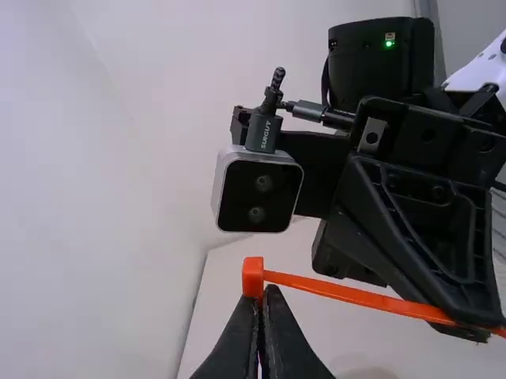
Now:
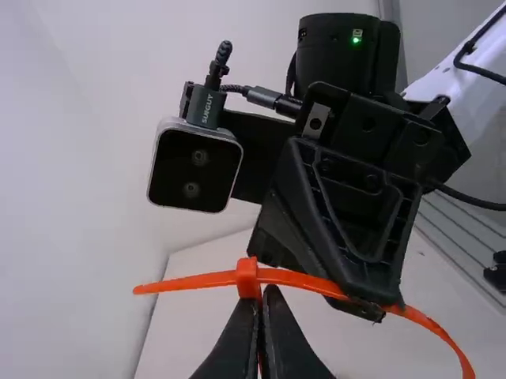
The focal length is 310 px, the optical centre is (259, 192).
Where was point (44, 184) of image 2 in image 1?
[93, 191]
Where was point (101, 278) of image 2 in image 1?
[145, 278]
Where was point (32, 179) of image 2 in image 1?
[83, 187]
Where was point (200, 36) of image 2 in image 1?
[230, 43]
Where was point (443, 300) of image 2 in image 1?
hidden
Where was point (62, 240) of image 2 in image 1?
[110, 242]
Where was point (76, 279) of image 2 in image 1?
[123, 278]
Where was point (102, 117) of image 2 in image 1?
[141, 126]
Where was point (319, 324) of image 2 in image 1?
[357, 323]
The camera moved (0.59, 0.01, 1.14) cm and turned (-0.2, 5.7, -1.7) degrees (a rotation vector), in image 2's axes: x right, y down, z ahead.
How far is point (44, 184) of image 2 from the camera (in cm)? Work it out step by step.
In image 1: (93, 191)
Lens distortion: small
Without the rotation = (93, 191) rotated by (0.2, -5.7, 1.7) degrees = (51, 184)
Disparity in x = 51 - 44 = 7 px, too small to triangulate
Estimated depth ≈ 58.6 cm
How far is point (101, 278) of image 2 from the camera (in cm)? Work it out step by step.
In image 1: (145, 278)
Lens distortion: small
Without the rotation = (145, 278) rotated by (0.2, -5.7, 1.7) degrees = (106, 277)
Disparity in x = 106 - 101 = 5 px, too small to triangulate
Estimated depth ≈ 65.0 cm
